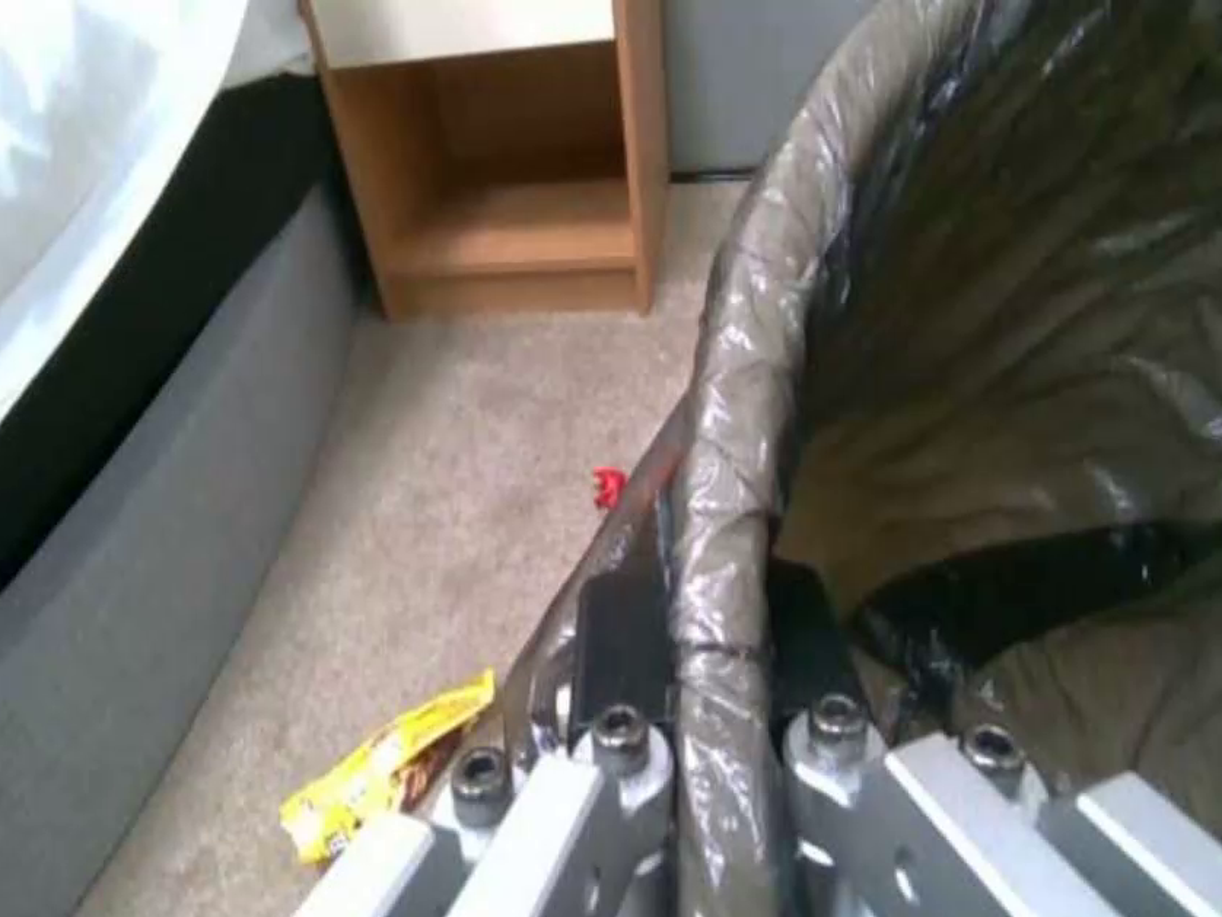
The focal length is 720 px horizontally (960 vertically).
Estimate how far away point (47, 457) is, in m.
0.536
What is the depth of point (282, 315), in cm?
80.5
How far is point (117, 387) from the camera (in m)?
0.596
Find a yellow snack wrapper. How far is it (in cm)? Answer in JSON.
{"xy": [392, 767], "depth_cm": 61.0}
